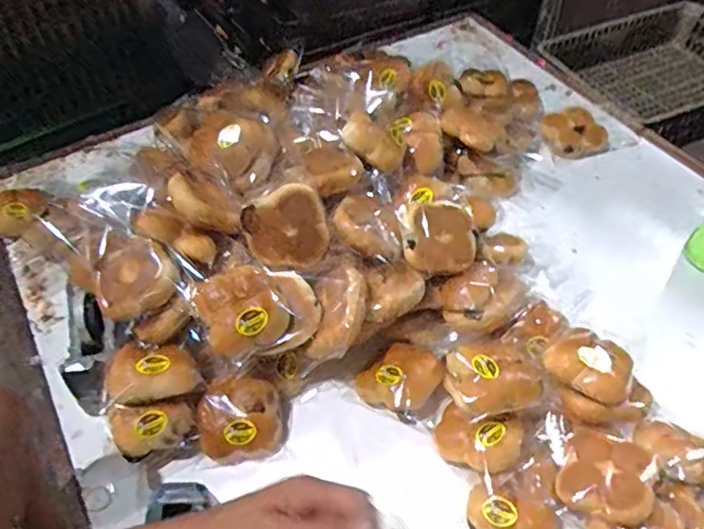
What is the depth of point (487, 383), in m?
0.718
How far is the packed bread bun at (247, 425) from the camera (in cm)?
76.1
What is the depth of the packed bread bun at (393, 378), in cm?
78.1
